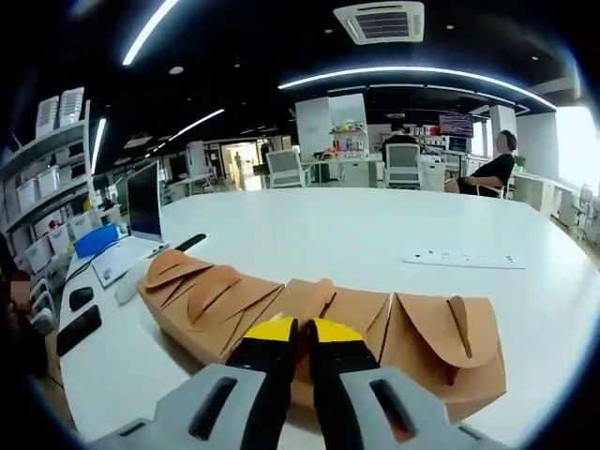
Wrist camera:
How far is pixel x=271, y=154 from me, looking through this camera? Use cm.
251.9 centimeters, roughly.
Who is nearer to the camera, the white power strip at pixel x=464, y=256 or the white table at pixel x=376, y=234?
The white power strip is in front.
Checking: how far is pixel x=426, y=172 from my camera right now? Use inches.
Looks like 87.6 inches.
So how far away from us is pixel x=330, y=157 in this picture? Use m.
Looks like 3.207 meters.
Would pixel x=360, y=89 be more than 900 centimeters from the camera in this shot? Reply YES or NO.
NO.
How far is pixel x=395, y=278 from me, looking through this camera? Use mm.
Close to 281 millimeters.
